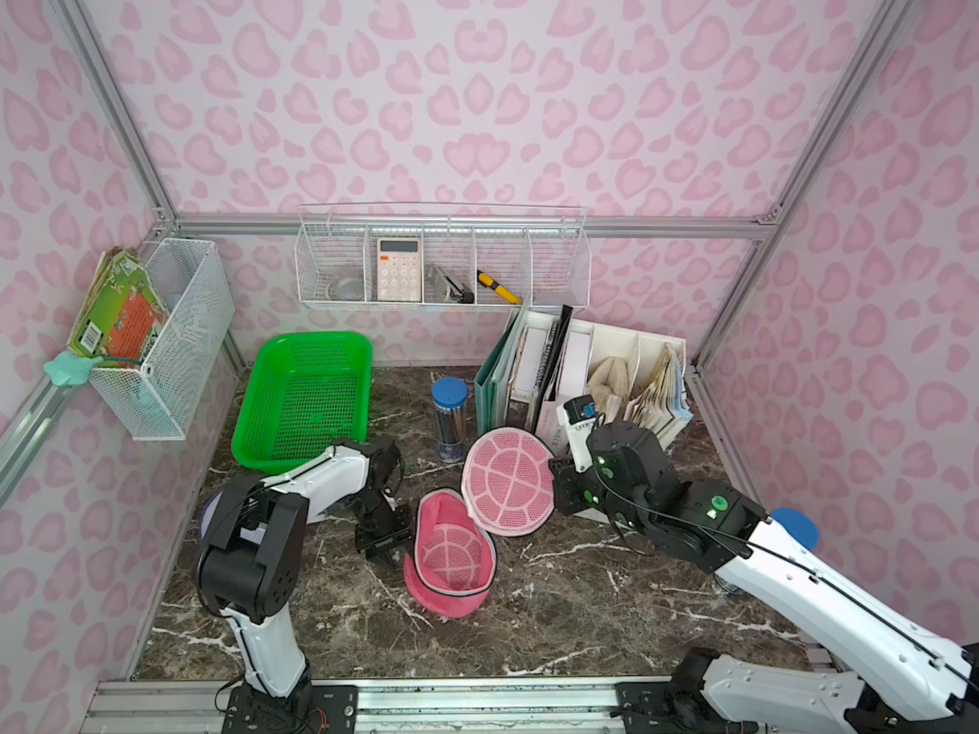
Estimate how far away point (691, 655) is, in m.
0.69
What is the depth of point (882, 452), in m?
0.77
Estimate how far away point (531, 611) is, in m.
0.85
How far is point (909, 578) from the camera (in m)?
0.73
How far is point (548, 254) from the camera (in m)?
1.05
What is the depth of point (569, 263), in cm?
102.1
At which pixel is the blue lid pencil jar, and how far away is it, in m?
(449, 394), 0.906 m
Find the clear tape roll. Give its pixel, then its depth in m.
(344, 288), 0.945 m
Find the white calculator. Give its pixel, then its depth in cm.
(398, 261), 96.1 cm
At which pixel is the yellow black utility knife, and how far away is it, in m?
(483, 278), 1.006 m
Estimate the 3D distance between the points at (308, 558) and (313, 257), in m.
0.60
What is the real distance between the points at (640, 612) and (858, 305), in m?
0.64
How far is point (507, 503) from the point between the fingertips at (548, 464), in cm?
9.8
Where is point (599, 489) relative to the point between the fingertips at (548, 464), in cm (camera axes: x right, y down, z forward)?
3.0, 1.2, -14.3
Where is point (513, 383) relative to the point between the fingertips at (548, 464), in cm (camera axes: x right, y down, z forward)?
-3.4, -12.6, 12.8
